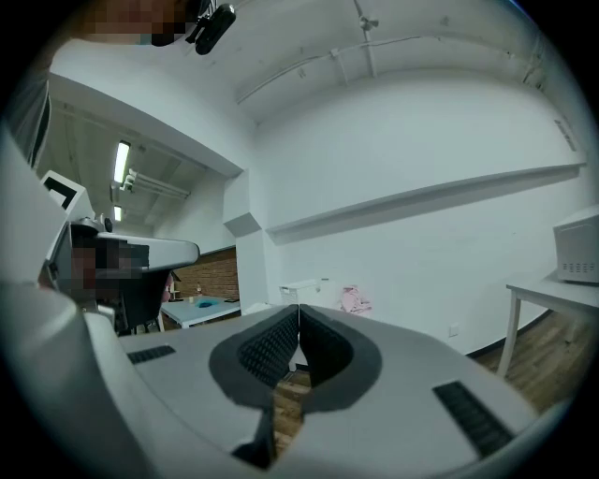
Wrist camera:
Relative to the camera, the point at <424, 254> sits at a depth of 84.7 cm.
In this image, the depth of the point at <297, 203> is roughly 119.8 cm.
Of the point at <423, 241> and the point at <175, 213>, the camera is closer to the point at <423, 241>.
Measured from the camera, the point at <208, 137> is 95.9 cm away.
